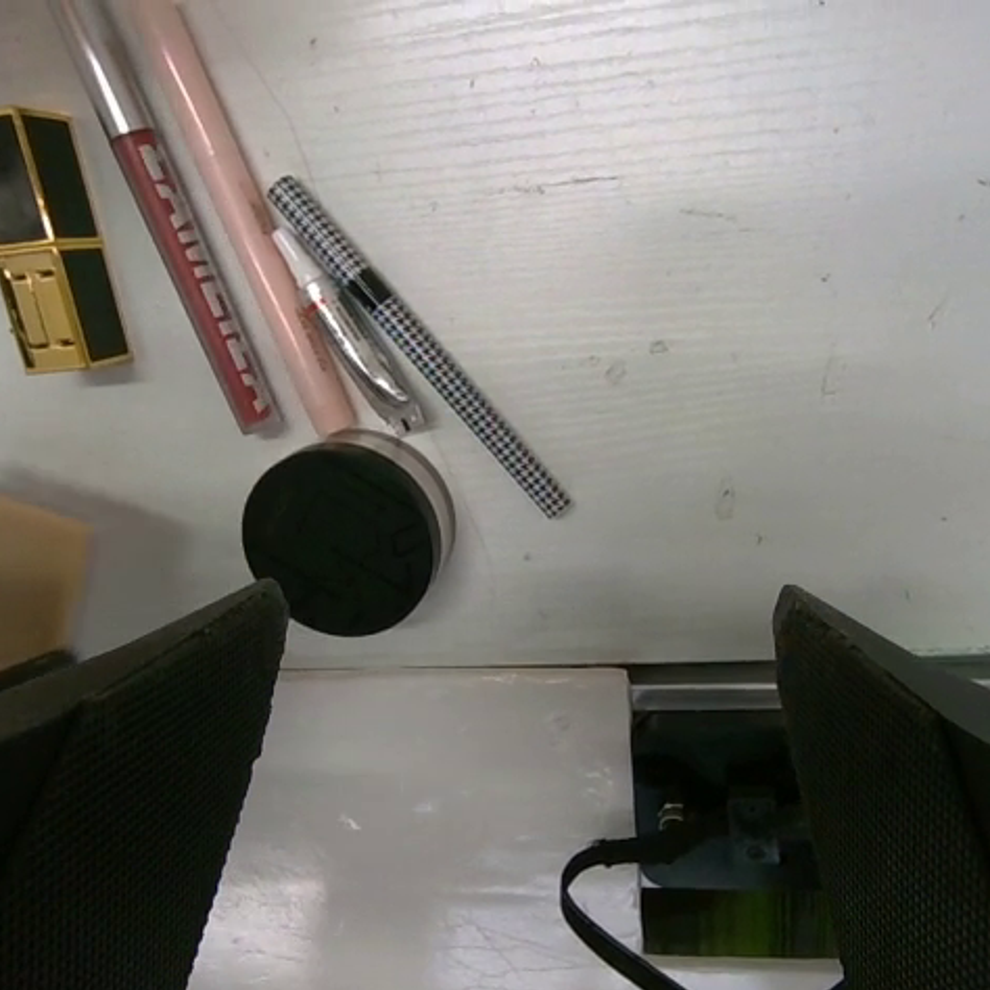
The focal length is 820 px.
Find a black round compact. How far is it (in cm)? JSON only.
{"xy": [349, 521], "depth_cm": 24.8}
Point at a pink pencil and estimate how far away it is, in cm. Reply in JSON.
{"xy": [170, 42], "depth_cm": 23.1}
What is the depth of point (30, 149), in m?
0.23
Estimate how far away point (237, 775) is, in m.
0.13
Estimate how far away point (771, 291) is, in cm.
23.5
